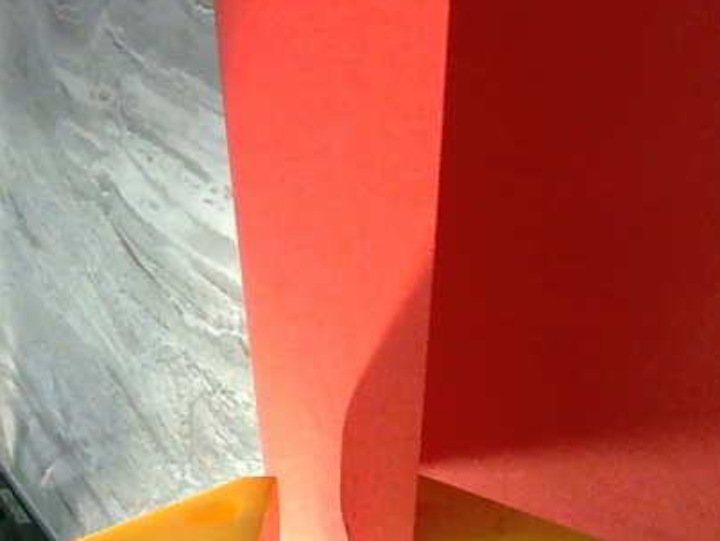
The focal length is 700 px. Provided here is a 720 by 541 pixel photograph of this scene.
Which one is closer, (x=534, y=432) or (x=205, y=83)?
(x=534, y=432)

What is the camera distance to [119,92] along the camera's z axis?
6.93 inches

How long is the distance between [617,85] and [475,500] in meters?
0.050

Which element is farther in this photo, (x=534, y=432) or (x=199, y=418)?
(x=199, y=418)

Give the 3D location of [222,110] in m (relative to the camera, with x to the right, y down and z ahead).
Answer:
(-0.029, -0.033, 0.143)

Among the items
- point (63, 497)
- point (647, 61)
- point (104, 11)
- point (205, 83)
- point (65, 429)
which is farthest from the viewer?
point (63, 497)

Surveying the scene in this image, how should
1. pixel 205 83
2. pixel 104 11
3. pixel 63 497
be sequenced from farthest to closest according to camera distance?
pixel 63 497 → pixel 104 11 → pixel 205 83

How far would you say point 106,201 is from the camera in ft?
0.655

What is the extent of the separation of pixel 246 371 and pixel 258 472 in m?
0.026

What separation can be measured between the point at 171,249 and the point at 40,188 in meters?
0.097

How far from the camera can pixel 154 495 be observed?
0.754ft

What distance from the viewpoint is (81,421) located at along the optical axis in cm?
27.4

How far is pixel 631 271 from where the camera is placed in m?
0.085

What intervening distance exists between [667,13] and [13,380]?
35.4cm

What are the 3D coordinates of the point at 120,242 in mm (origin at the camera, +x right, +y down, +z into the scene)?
(-69, -8, 199)

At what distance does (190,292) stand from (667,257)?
0.398 ft

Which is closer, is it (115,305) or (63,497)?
(115,305)

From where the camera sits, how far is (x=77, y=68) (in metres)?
0.193

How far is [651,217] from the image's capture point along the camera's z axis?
0.267ft

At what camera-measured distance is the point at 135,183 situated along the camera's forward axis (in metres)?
0.183

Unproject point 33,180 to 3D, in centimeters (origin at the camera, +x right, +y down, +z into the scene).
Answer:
(-11.9, -3.3, 24.6)

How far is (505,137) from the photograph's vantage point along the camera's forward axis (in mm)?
91
